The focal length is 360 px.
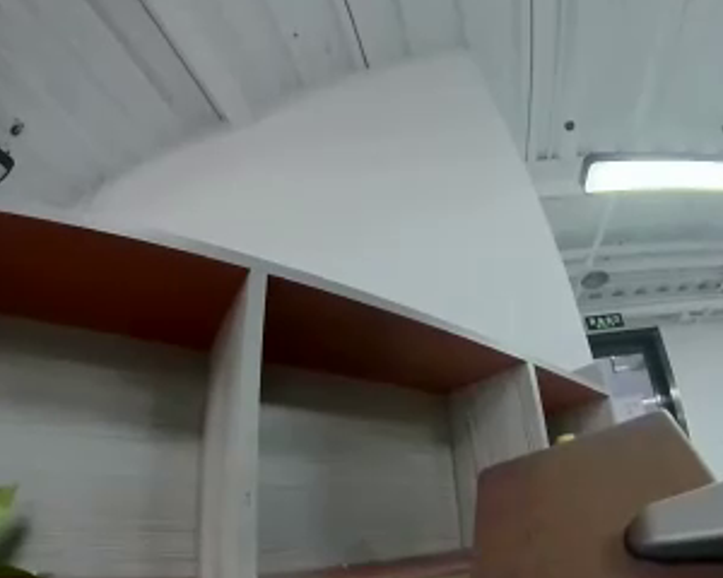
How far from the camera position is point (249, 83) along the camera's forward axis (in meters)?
1.57

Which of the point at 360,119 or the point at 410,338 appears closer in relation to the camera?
the point at 410,338

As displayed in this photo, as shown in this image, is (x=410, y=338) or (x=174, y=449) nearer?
(x=174, y=449)

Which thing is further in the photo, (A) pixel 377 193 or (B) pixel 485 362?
(A) pixel 377 193

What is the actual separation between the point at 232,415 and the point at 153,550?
5.79 inches

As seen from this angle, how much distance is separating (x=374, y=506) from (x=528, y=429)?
184 millimetres

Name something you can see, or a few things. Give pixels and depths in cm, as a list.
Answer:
- book [618,518]: 14.2 cm

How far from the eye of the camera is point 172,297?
0.817 ft

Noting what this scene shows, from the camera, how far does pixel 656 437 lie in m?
0.18

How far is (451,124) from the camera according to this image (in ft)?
3.98

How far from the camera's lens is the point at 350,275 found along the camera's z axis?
37.96 inches

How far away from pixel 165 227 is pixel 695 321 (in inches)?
166.46

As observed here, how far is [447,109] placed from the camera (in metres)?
1.27

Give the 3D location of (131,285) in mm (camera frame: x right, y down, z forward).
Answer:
(-157, -10, 234)

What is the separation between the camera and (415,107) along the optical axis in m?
1.32

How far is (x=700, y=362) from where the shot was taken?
8.530 ft

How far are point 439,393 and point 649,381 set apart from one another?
11.626 ft

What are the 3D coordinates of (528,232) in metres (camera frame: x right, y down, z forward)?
(0.407, -0.154, 0.882)
